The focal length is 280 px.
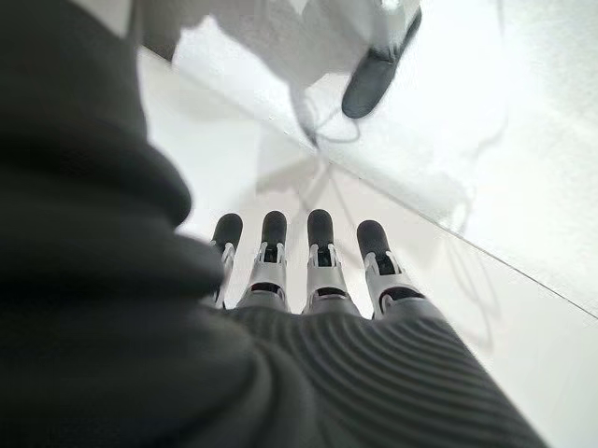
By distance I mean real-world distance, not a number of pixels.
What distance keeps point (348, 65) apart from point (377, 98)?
2.97 inches

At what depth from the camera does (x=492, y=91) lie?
42.9 centimetres

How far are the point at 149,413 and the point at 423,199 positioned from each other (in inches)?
21.88

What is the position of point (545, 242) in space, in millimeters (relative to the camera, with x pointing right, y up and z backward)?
(463, -28, -469)

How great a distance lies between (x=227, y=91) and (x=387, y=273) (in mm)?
556

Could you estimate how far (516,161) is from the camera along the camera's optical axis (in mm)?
447

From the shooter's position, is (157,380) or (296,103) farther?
(296,103)

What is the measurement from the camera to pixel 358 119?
1.659ft

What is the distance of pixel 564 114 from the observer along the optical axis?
0.407 m

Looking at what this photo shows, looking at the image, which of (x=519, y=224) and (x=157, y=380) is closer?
(x=157, y=380)

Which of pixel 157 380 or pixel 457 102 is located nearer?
pixel 157 380

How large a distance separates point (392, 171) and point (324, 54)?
0.239 meters

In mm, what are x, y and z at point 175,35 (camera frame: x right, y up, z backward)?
(-198, 381, -553)

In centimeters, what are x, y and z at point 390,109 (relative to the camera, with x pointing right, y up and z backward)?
(20.0, 20.2, -48.1)

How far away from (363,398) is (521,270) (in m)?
0.622

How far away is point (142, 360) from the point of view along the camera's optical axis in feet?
0.160

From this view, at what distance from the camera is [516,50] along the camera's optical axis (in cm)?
40.4

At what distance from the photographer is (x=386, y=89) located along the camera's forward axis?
18.80 inches

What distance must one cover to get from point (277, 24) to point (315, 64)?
96mm

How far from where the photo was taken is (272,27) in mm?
494

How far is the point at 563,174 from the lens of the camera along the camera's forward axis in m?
0.430
